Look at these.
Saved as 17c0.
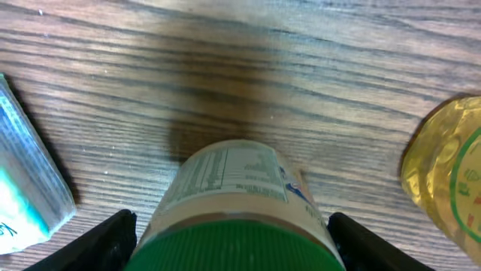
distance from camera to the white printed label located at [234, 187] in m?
0.079 metres

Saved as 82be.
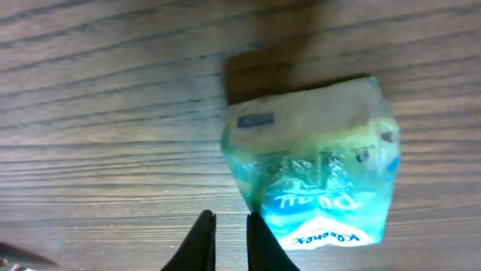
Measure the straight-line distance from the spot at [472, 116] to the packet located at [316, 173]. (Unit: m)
0.071 metres

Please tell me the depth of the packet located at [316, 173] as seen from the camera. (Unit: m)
0.073 metres

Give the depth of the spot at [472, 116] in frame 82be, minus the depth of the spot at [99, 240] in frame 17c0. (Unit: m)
0.021 metres

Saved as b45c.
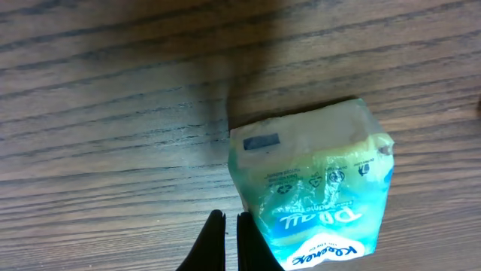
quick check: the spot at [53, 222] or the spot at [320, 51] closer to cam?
the spot at [320, 51]

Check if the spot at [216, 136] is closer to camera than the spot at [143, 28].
no

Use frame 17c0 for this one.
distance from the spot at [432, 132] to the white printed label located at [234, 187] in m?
0.089 metres

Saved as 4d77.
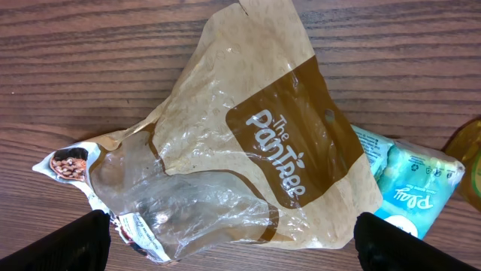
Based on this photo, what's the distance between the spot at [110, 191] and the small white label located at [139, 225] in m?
0.035 metres

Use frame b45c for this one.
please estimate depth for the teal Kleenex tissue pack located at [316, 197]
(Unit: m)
0.080 metres

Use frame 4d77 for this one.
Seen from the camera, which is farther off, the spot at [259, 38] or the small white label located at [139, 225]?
the small white label located at [139, 225]

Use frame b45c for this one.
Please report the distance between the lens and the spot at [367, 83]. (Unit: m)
0.089 metres

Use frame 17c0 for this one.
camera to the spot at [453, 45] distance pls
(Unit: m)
0.102 metres

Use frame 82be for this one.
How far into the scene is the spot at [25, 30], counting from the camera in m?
0.076 metres

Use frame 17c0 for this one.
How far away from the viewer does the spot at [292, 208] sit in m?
0.075 metres

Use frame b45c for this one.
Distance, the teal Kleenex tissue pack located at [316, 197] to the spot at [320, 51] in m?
0.048 metres

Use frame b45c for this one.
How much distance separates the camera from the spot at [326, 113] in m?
0.087 metres

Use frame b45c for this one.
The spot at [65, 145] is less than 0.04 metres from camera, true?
no

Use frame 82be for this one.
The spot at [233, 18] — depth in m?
0.072 metres

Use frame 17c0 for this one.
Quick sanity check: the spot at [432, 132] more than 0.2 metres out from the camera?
no

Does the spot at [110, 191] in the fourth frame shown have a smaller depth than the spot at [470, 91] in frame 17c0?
no

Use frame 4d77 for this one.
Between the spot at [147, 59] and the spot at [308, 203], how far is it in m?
0.147 metres

